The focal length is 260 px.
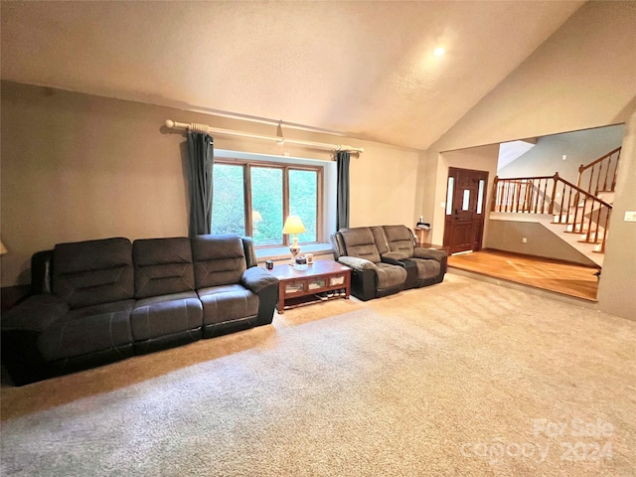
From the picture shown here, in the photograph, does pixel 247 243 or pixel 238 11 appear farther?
pixel 247 243

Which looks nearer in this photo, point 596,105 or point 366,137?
point 596,105

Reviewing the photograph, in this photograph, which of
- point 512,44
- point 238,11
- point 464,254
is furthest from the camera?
point 464,254

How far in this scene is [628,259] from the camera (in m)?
3.11

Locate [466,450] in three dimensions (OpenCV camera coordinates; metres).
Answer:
(0.85, 1.21, 1.49)

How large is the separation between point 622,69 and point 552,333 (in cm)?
318

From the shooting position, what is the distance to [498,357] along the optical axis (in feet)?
7.78

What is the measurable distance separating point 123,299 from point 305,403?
7.04 ft

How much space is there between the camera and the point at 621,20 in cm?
301

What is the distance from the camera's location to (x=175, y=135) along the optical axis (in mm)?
3191

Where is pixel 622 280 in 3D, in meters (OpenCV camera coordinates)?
(3.69, 0.51, 3.16)

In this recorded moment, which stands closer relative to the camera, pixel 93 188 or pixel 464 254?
pixel 93 188

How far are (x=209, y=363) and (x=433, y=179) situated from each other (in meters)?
5.16

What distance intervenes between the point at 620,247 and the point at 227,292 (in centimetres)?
467

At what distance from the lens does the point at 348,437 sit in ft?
5.12

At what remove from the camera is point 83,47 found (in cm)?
232

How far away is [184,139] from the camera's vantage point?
325cm

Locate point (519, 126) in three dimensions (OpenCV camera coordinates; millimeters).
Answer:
(3097, -1721, 4012)

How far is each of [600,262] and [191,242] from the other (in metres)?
6.37

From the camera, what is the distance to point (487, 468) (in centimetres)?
139

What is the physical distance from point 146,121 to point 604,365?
5.17 meters

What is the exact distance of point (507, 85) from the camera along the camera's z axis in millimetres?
4121

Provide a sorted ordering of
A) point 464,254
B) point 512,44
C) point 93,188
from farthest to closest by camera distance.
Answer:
point 464,254 → point 512,44 → point 93,188
